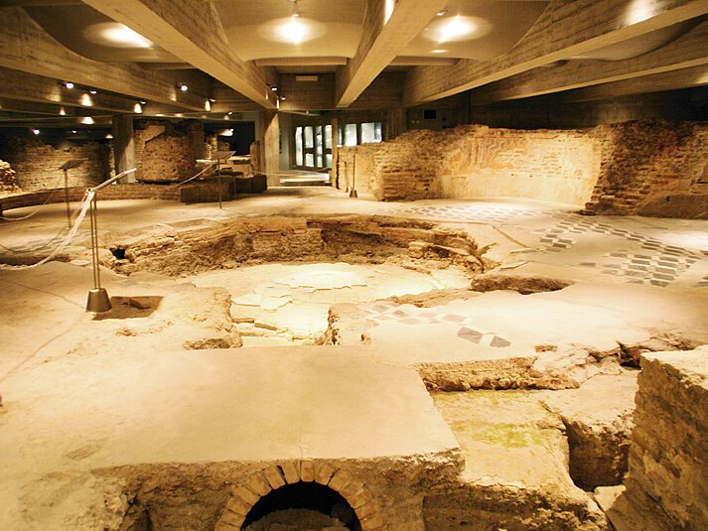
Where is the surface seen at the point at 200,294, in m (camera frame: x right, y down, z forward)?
(-1.85, 0.35, 5.67)

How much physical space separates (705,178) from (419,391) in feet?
33.8

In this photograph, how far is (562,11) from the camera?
309 inches

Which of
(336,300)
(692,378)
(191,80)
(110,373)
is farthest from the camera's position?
(191,80)

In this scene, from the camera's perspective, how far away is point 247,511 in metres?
2.45

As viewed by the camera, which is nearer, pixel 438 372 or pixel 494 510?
pixel 494 510

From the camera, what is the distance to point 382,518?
2516 millimetres

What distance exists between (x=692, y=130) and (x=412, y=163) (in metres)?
6.83

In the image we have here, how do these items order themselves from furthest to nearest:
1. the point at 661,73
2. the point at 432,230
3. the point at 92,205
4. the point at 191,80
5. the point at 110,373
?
the point at 191,80
the point at 661,73
the point at 432,230
the point at 92,205
the point at 110,373

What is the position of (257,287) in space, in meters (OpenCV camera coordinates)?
(-1.87, 0.42, 9.15)

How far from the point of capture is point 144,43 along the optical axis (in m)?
9.34

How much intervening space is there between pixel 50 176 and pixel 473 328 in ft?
76.7

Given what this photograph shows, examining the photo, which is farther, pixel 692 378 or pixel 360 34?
pixel 360 34

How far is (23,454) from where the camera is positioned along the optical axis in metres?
2.63

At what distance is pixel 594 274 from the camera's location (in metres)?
6.25

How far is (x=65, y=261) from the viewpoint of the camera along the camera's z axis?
732 centimetres

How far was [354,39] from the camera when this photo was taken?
32.6 feet

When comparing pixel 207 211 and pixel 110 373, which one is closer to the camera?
pixel 110 373

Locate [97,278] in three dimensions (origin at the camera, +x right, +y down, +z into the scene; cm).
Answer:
(-264, 13, 486)

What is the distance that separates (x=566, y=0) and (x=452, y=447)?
317 inches

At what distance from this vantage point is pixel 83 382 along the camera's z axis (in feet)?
11.2

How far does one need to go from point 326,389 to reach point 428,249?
7.37m

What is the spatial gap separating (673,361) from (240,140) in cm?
3392
